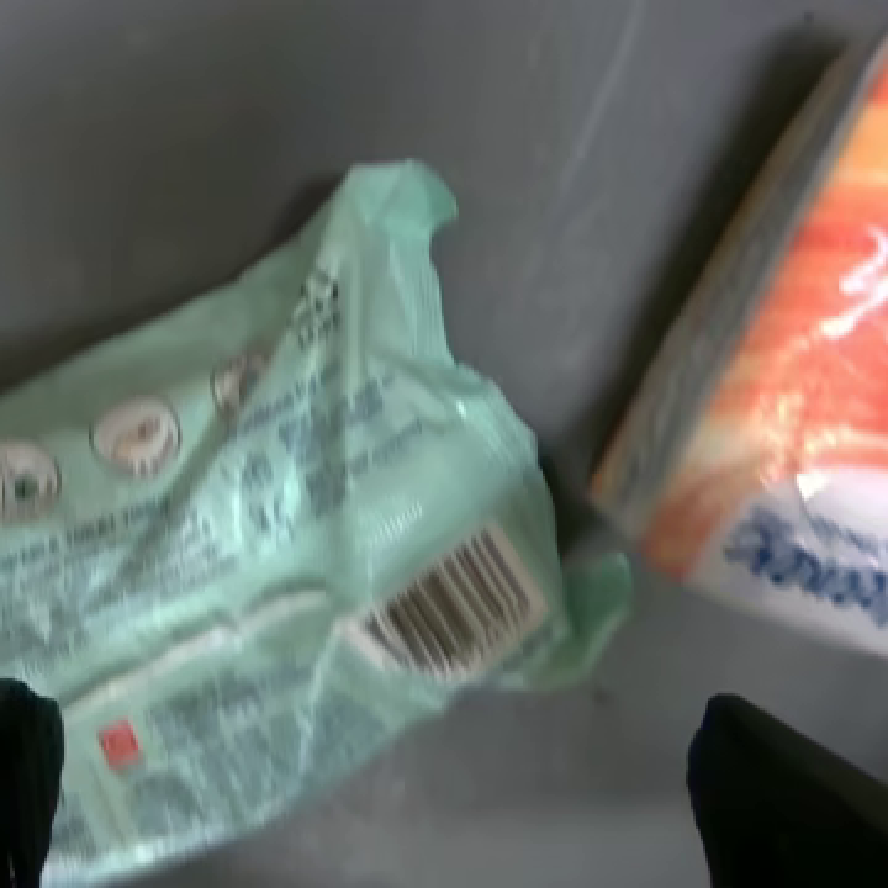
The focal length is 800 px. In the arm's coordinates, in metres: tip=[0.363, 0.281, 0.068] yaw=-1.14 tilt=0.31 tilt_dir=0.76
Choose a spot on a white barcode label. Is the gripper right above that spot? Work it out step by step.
White barcode label: pixel (445, 630)
Spot straight below the gripper: (374, 668)
Offset right in the picture ≈ 0.009 m
Offset up in the picture ≈ 0.006 m
Picture right, in the arm's axes = (cos(yaw), sin(yaw)) = (cos(-1.14), sin(-1.14)) = (0.418, -0.909)
Picture up, in the arm's axes = (-sin(yaw), cos(yaw)) = (0.909, 0.418)
Move = offset right * picture right + offset up * picture up = 0.009 * (0.418, -0.909) + 0.006 * (0.909, 0.418) = (0.009, -0.006) m
Target = tip + move = (0.363, 0.281) + (0.009, -0.006) = (0.372, 0.275) m
Distance to move = sqrt(0.009^2 + (-0.006)^2) = 0.011 m
Lined up (within 0.02 m)? 0.011 < 0.02, so yes
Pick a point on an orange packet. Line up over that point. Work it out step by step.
Orange packet: pixel (884, 435)
Spot straight below the gripper: (374, 668)
Offset right in the picture ≈ 0.063 m
Offset up in the picture ≈ 0.035 m
Picture right, in the arm's axes = (cos(yaw), sin(yaw)) = (cos(-1.14), sin(-1.14)) = (0.418, -0.909)
Picture up, in the arm's axes = (-sin(yaw), cos(yaw)) = (0.909, 0.418)
Move = offset right * picture right + offset up * picture up = 0.063 * (0.418, -0.909) + 0.035 * (0.909, 0.418) = (0.058, -0.043) m
Target = tip + move = (0.363, 0.281) + (0.058, -0.043) = (0.421, 0.238) m
Distance to move = sqrt(0.058^2 + (-0.043)^2) = 0.072 m
Lined up before the move (within 0.02 m)? 0.072 >= 0.02, so no
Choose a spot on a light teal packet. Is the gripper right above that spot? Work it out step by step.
Light teal packet: pixel (220, 538)
Spot straight below the gripper: (374, 668)
Offset right in the picture ≈ -0.023 m
Offset up in the picture ≈ 0.018 m
Picture right, in the arm's axes = (cos(yaw), sin(yaw)) = (cos(-1.14), sin(-1.14)) = (0.418, -0.909)
Picture up, in the arm's axes = (-sin(yaw), cos(yaw)) = (0.909, 0.418)
Move = offset right * picture right + offset up * picture up = -0.023 * (0.418, -0.909) + 0.018 * (0.909, 0.418) = (0.007, 0.028) m
Target = tip + move = (0.363, 0.281) + (0.007, 0.028) = (0.370, 0.309) m
Distance to move = sqrt(0.007^2 + 0.028^2) = 0.029 m
Lined up (within 0.02 m)? 0.029 >= 0.02, so no
